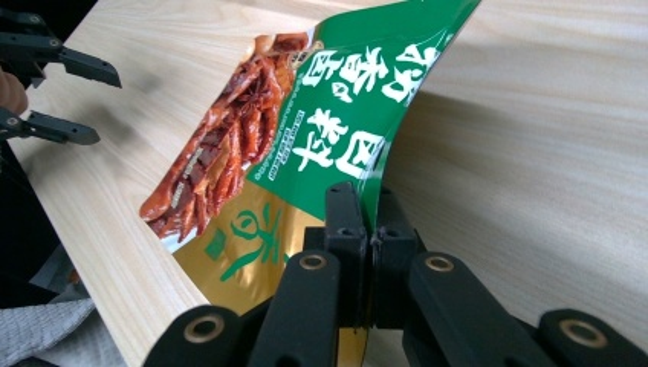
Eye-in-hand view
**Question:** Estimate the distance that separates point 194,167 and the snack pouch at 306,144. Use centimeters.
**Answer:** 9.3 centimeters

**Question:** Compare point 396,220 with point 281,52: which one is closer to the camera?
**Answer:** point 396,220

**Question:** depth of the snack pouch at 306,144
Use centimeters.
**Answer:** 15.9 centimeters

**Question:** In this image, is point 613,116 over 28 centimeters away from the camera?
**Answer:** no

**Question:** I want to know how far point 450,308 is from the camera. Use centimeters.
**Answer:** 5.6 centimeters

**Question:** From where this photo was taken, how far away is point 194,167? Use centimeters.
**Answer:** 21.4 centimeters

